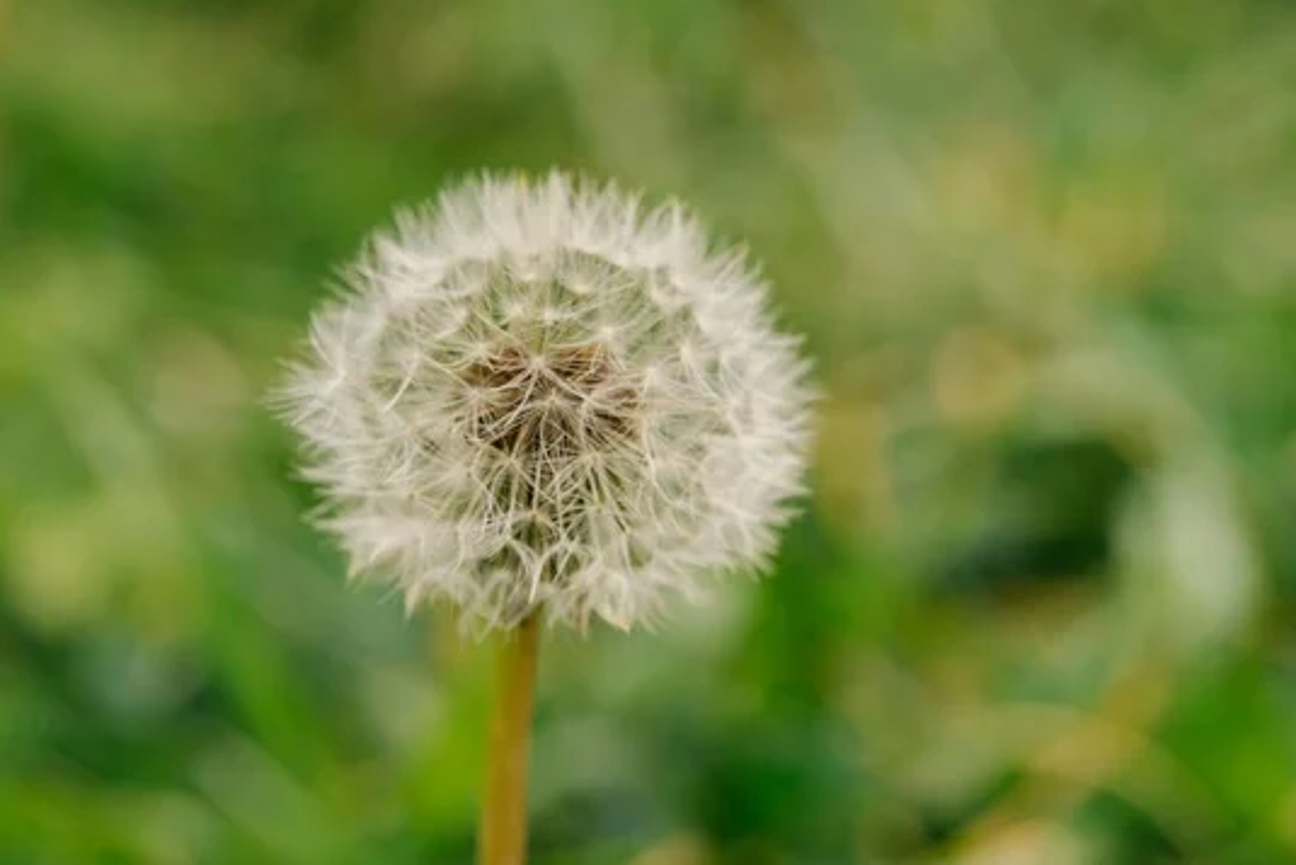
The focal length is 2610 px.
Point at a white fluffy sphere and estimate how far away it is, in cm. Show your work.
Position in the image: (551, 403)
Edges: (289, 384), (807, 427)
Apparent span = sqrt((807 - 289)^2 + (427 - 384)^2) = 520 px
Real span: about 4.5 cm
Depth = focal length * real span / apparent span = 2610 * 4.5 / 520 = 22.6 cm
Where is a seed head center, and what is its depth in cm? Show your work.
Position in the image: (551, 401)
Edges: (473, 401), (640, 403)
Apparent span = sqrt((640 - 473)^2 + (403 - 401)^2) = 167 px
Real span: about 1.4 cm
Depth = focal length * real span / apparent span = 2610 * 1.4 / 167 = 21.9 cm
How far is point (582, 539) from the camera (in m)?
0.22
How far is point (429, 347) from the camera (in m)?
0.23
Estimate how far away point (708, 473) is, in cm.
22.5
